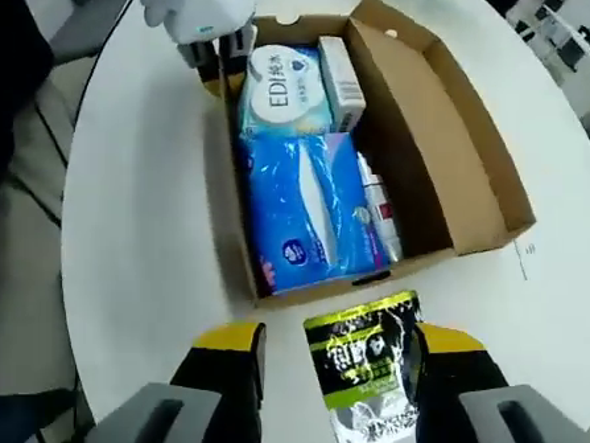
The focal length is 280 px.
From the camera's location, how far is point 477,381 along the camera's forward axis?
0.059m

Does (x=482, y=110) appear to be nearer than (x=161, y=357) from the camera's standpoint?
No

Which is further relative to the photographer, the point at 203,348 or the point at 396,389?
the point at 396,389

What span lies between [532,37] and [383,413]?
4298 mm

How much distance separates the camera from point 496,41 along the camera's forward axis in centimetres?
50.2

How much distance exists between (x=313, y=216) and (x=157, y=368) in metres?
0.208

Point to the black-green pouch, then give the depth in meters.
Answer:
[364,374], 0.237 meters

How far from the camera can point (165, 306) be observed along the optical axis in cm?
23.6

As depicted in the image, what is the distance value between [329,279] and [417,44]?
35.5cm

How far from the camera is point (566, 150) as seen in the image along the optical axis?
404 millimetres

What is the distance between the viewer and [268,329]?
0.242 meters

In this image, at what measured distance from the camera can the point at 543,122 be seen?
1.357 ft

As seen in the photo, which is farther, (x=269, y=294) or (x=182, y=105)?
(x=182, y=105)

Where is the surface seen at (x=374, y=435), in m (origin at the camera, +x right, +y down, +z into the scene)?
(0.071, 0.224, 0.216)

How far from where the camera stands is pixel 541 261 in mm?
300

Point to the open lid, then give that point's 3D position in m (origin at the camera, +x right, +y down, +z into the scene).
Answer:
[448, 136], at (0.166, -0.092, 0.262)

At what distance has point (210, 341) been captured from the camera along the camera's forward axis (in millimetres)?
93

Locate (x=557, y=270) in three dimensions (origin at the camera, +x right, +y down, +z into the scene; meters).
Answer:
(0.423, 0.093, 0.299)
